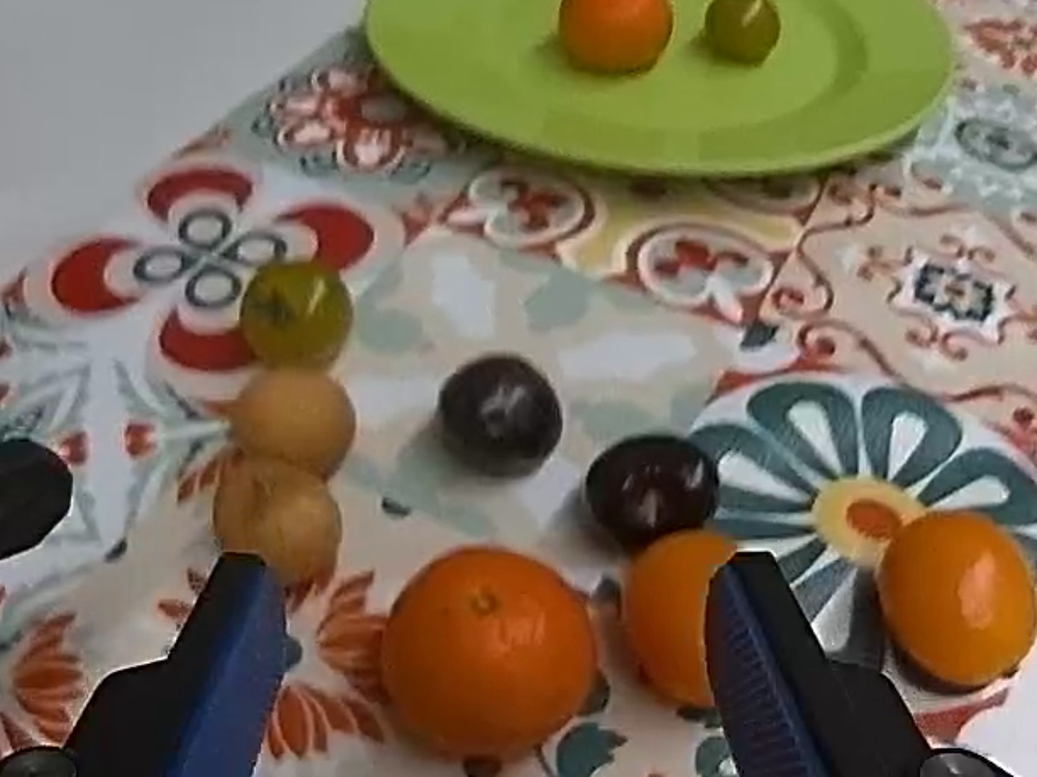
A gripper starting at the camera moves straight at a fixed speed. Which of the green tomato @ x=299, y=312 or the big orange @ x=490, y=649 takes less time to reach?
the big orange
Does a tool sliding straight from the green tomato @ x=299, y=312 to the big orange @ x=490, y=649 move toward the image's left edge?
no
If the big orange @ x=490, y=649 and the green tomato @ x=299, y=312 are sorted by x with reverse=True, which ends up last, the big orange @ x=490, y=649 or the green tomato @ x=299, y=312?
the green tomato
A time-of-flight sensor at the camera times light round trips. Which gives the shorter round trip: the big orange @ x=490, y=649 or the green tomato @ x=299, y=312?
the big orange
